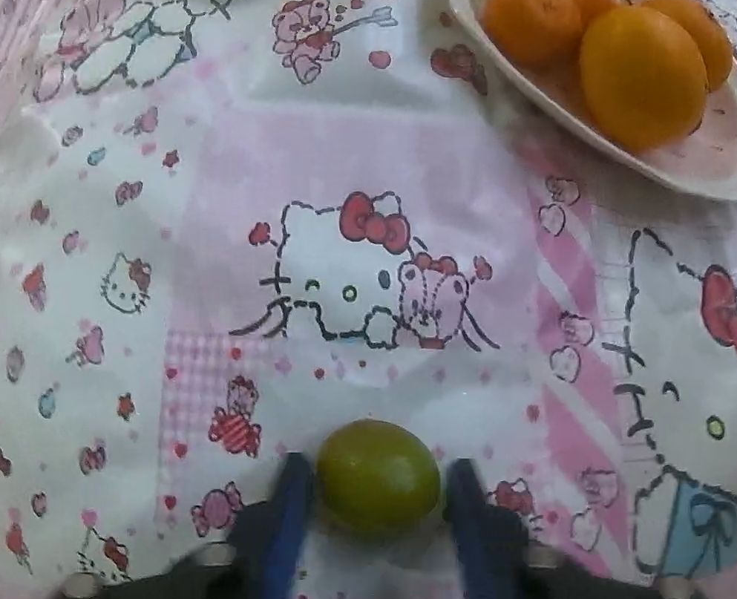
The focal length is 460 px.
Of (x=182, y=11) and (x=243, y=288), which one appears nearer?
(x=243, y=288)

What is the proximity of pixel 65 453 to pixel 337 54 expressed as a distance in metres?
0.17

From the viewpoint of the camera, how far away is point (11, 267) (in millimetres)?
121

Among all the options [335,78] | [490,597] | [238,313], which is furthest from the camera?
[335,78]

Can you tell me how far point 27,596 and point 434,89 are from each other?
228 mm

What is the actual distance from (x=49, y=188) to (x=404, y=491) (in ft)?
0.49

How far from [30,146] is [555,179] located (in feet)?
0.68

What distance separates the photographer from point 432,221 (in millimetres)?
152

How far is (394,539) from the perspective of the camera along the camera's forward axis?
0.11 m

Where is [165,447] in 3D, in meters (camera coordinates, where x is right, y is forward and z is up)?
(-0.056, 0.113, -0.039)

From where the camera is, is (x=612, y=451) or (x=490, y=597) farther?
(x=612, y=451)

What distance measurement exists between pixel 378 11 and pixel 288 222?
10.5cm

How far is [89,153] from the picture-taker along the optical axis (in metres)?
0.13

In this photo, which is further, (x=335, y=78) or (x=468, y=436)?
(x=335, y=78)

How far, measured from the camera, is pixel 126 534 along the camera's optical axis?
103 mm

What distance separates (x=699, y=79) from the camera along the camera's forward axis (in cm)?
13.4

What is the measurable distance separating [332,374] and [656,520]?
0.12 meters

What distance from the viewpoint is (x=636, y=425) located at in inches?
5.28

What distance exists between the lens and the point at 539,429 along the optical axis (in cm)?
13.3

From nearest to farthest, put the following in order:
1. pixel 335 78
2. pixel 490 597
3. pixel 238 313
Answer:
pixel 490 597 < pixel 238 313 < pixel 335 78

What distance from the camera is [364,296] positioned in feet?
0.45

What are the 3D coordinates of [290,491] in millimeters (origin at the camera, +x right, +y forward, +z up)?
(-18, 98, -44)

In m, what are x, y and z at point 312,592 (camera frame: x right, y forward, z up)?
(-0.016, 0.106, -0.079)
